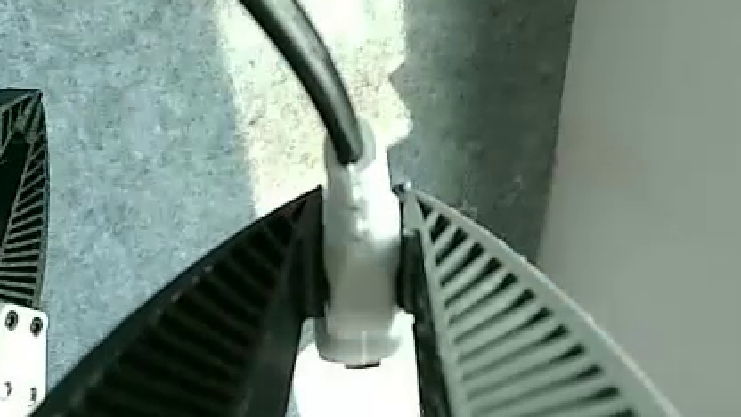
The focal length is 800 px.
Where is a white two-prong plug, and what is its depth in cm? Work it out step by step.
Location: (357, 246)
Endpoints: (322, 241), (399, 244)
Apparent size = sqrt((399 - 322)^2 + (244 - 241)^2) = 77 px
Physical size: about 1.1 cm
Depth = focal length * physical size / apparent size = 800 * 1.1 / 77 = 11.4 cm
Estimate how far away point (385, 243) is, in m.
0.12
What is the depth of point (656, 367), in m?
0.61
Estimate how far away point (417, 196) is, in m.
0.12
